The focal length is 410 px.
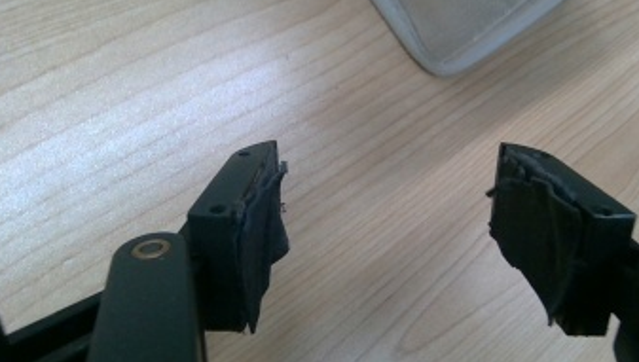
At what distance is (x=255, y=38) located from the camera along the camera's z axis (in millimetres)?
133

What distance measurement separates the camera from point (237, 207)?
74 millimetres

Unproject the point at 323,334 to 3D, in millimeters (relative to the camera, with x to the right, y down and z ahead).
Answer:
(1, 46, 125)

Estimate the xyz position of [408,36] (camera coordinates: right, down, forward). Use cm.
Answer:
(3.2, -5.1, 14.2)

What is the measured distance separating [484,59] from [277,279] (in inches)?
4.50

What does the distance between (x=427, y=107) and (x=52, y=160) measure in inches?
4.63

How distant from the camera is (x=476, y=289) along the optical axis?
141 millimetres

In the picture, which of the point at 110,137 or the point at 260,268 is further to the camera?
the point at 110,137

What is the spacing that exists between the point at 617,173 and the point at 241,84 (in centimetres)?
15.9

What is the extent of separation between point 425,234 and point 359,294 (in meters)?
0.03

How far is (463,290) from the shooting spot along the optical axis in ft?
0.46

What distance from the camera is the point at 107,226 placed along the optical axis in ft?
0.38

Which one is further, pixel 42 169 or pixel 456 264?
pixel 456 264

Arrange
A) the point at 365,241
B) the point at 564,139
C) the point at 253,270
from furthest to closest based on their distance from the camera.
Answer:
1. the point at 564,139
2. the point at 365,241
3. the point at 253,270

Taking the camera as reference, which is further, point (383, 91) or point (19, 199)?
point (383, 91)

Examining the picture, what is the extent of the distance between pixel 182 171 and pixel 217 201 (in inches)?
1.97

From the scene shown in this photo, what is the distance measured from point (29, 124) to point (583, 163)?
7.62 inches

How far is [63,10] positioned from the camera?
11.9 centimetres

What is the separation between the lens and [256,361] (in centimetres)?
12.0

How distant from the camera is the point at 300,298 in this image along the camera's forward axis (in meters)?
0.12

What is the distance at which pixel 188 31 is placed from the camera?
0.419 feet

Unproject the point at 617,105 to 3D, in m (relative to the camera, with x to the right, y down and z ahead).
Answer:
(0.133, -0.034, 0.173)

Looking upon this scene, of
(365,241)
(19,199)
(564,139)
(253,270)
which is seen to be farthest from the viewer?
(564,139)
